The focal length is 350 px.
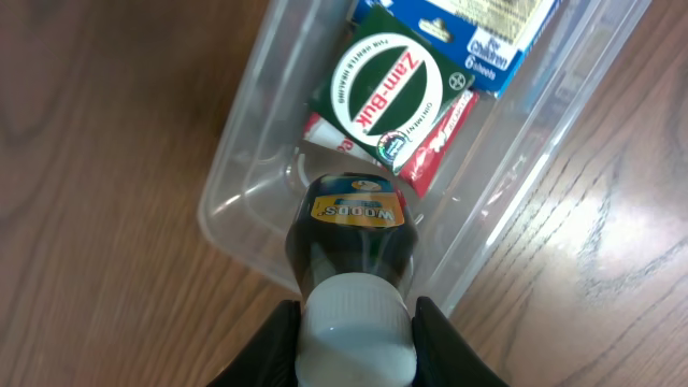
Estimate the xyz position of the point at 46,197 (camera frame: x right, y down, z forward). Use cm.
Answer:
(-26.5, 0.3, 30.5)

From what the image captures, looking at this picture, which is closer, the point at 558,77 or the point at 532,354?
the point at 558,77

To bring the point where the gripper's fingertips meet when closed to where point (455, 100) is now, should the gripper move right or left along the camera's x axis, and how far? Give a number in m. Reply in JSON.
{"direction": "right", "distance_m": 0.055}

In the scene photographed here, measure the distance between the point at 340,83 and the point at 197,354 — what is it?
0.906 ft

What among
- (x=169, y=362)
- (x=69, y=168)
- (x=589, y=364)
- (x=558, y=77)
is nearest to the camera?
(x=558, y=77)

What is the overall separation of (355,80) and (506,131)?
4.70 inches

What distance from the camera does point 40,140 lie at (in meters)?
0.294

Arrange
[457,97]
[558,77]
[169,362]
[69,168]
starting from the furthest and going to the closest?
[169,362]
[69,168]
[558,77]
[457,97]

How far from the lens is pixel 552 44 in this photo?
0.219 m

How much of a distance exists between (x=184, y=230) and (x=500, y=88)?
0.845 ft

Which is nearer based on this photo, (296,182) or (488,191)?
(488,191)

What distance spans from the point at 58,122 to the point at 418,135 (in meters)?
0.299

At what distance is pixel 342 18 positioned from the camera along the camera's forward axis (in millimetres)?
225

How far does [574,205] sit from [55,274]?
0.440 m

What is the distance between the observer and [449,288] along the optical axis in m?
0.264

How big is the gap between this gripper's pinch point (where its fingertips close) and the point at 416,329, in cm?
2.1

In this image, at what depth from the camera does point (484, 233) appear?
0.251 meters

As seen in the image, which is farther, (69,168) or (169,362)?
(169,362)

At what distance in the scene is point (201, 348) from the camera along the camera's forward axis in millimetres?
311

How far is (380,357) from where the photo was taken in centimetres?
7.7

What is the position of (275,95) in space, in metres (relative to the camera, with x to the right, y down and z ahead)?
(-0.038, -0.054, 0.189)

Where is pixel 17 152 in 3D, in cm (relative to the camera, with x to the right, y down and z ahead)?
(-28.5, -3.6, 30.0)

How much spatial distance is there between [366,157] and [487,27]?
100 millimetres

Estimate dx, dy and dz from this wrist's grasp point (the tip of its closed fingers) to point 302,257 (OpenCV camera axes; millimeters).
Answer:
(-13, -14, 16)

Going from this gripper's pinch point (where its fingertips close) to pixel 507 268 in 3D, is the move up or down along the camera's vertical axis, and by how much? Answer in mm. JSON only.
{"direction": "down", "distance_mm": 20}

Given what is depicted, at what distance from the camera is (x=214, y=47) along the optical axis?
0.255 m

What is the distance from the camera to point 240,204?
0.619ft
